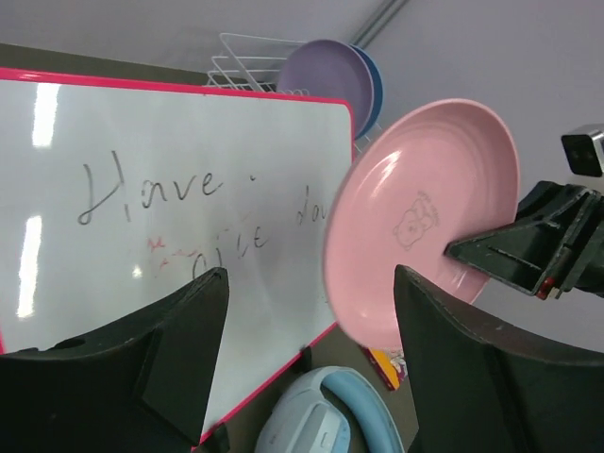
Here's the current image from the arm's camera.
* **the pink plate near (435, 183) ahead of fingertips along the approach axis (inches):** 5.7
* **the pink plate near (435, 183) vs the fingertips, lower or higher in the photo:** higher
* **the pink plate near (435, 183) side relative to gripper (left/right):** right
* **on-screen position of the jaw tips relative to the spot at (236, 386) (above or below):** above
